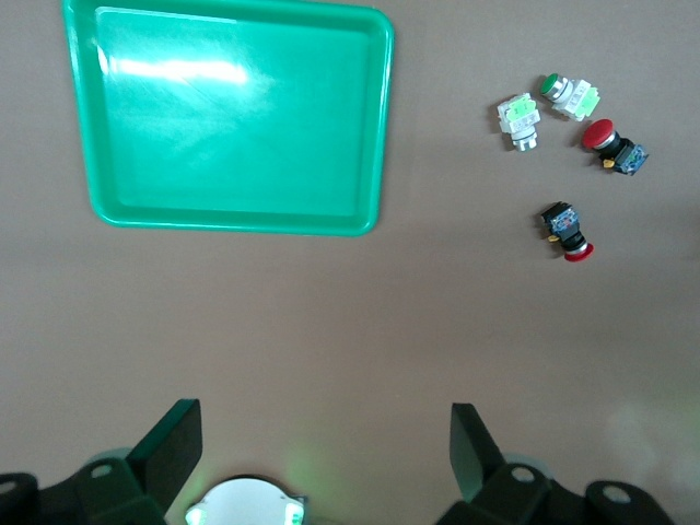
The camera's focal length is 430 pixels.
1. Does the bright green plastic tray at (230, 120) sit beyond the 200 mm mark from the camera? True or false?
true
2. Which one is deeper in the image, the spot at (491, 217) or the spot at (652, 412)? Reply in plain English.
That's the spot at (652, 412).
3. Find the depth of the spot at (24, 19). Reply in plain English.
About 438 mm from the camera.
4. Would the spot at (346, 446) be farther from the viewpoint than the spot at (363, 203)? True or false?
true
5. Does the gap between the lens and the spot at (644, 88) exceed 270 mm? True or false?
true
